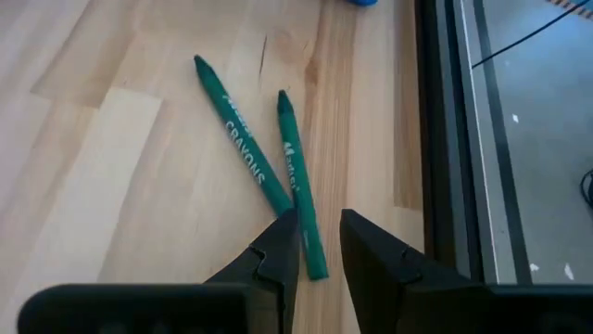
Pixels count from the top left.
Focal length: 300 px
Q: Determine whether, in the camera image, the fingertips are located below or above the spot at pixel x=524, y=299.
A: Above.
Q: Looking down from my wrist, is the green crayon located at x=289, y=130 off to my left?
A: Yes.
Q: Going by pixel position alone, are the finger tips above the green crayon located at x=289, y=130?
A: No.
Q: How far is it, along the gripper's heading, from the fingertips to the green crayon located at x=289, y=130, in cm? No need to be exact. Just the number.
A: 4
